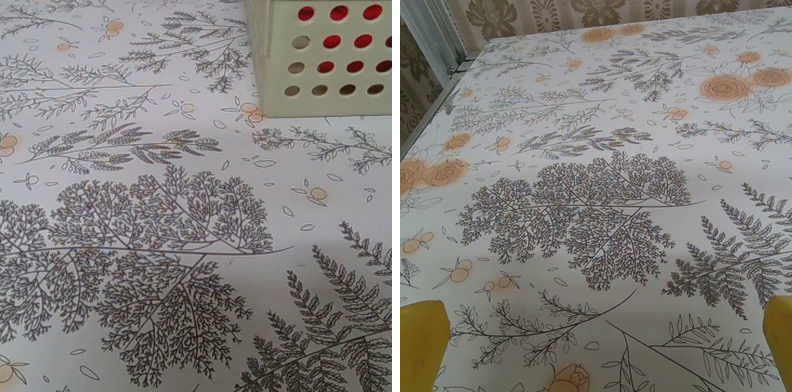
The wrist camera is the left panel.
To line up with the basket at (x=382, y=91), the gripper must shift right.
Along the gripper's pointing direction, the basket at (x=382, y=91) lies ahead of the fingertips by 16 cm.
